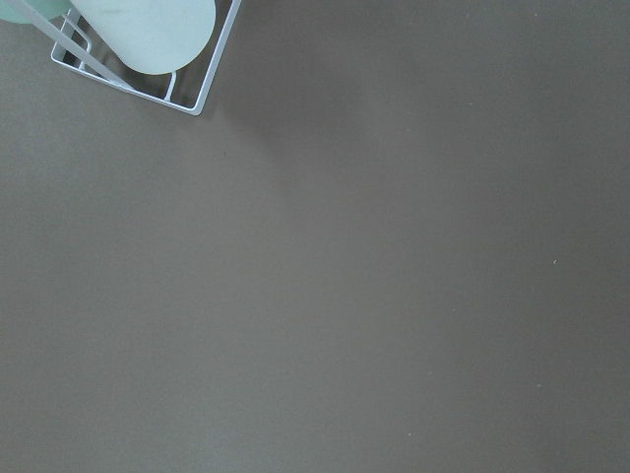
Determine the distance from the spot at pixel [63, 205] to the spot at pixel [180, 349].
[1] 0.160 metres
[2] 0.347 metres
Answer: 1
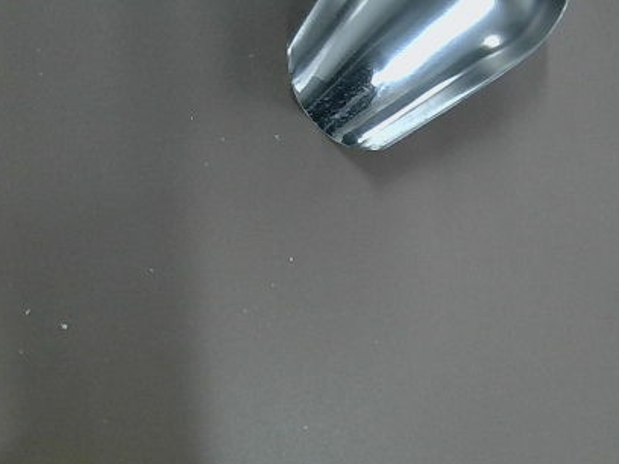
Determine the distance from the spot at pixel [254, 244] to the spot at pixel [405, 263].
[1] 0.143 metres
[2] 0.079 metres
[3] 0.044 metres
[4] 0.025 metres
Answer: 2
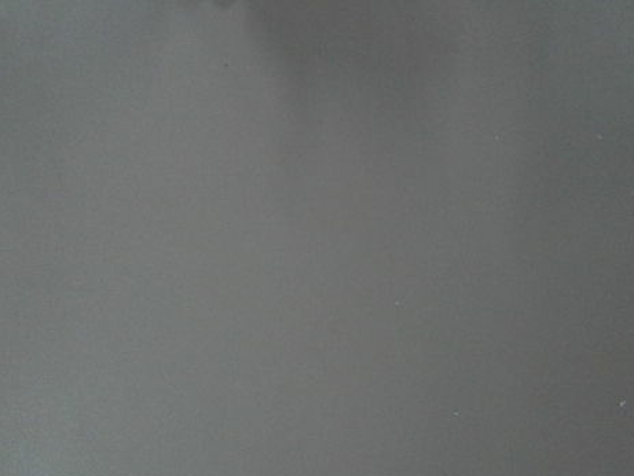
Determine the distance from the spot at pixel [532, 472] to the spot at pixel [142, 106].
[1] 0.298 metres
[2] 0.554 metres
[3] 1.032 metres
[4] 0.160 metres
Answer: 1
